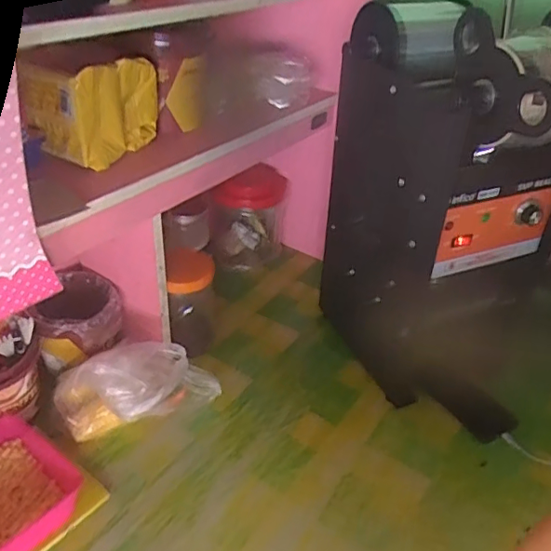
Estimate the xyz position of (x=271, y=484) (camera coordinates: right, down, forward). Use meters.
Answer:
(-0.005, 0.267, 0.681)

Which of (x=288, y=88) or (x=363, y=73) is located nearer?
(x=363, y=73)

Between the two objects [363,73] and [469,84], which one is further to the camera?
[363,73]

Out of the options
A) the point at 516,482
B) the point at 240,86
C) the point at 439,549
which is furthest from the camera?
the point at 240,86

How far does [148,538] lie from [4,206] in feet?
1.313

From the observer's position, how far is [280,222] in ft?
3.620

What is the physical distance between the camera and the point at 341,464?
70.9 cm

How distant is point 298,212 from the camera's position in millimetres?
1074

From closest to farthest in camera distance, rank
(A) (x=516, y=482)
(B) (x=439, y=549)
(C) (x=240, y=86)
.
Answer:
1. (B) (x=439, y=549)
2. (A) (x=516, y=482)
3. (C) (x=240, y=86)

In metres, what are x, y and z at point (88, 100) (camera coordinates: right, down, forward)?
(-0.207, -0.195, 0.590)

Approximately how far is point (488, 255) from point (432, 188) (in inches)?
5.61

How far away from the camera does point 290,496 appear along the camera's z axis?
67.2 centimetres

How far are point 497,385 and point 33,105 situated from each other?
761mm

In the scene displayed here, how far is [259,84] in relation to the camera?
810 mm

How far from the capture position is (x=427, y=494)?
0.670 meters

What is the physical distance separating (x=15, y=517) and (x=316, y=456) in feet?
1.230

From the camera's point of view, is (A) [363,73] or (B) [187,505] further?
(A) [363,73]

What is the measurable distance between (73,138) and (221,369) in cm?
38.0

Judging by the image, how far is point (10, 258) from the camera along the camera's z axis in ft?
1.599

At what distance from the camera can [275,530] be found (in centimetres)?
63.0

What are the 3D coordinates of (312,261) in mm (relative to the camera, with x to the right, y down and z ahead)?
(77, -30, 1116)

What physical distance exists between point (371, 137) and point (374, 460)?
1.577ft

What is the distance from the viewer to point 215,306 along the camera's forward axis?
0.873 m
